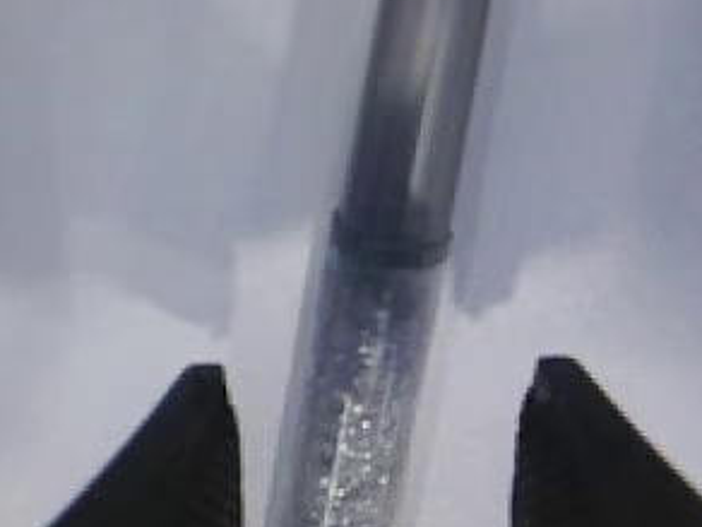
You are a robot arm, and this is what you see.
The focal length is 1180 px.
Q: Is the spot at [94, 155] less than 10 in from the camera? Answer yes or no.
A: Yes.
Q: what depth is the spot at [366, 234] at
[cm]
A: Roughly 13.3 cm from the viewpoint.
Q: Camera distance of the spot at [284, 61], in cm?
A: Somewhere near 13.4 cm.
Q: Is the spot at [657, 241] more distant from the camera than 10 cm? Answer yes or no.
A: Yes.
